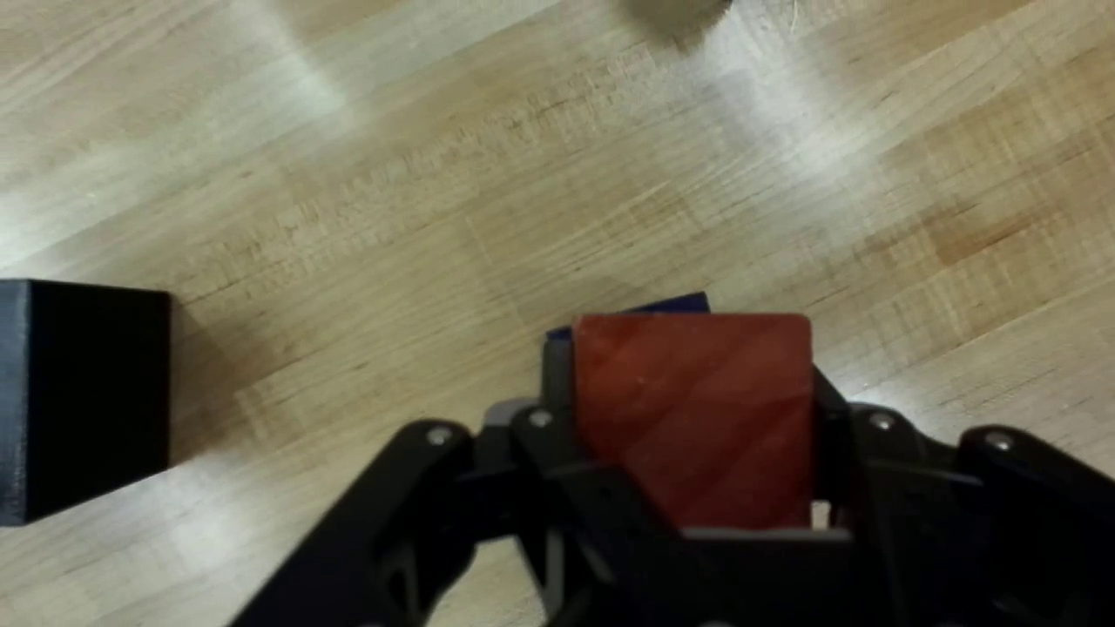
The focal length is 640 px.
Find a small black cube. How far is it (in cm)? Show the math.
Pixel: (83, 332)
Opposite edges: (85, 286), (85, 500)
Size in the image = 500 - 286 = 214 px
Physical size: about 6.5 cm
Distance = focal length * physical size / size in the image = 640 * 6.5 / 214 = 19.4 cm
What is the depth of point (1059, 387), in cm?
24.5
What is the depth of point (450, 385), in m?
0.241
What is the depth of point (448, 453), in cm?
10.9
